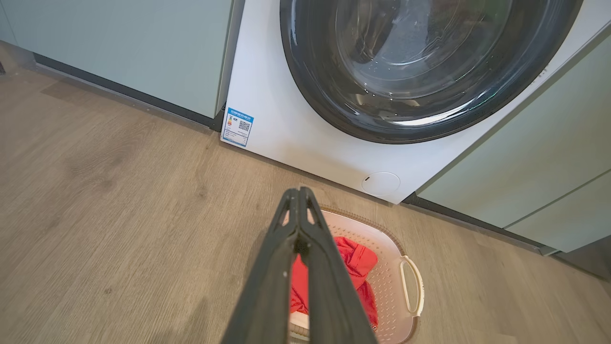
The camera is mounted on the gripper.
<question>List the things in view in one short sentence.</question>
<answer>A washing machine, cabinets, a basket with cloth in it, a wood-look floor and a gripper are in view.</answer>
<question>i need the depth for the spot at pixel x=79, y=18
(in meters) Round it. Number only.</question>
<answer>0.47</answer>
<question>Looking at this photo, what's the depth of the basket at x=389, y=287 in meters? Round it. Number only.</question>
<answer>0.49</answer>
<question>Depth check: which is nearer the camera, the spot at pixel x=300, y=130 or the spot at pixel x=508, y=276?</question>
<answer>spot at pixel x=300, y=130</answer>
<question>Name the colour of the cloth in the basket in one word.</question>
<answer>Red</answer>
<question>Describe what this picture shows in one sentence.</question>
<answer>A gripper reaches down over a laundry basket holding some cloth, on a wood-look floor in front of a front-loading washing machine.</answer>
